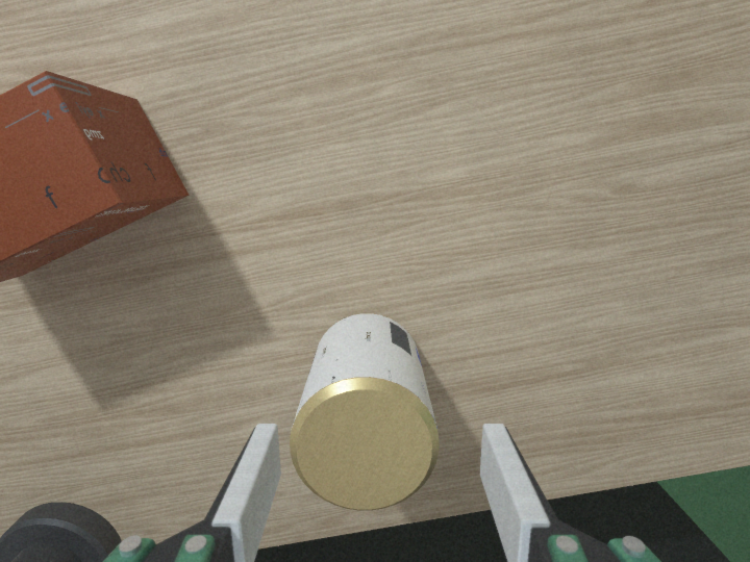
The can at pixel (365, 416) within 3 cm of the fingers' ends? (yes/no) no
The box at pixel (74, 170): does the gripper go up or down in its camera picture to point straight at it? up
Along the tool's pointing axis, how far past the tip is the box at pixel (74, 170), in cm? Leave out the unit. 8.4
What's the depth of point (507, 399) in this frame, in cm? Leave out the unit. 33.4
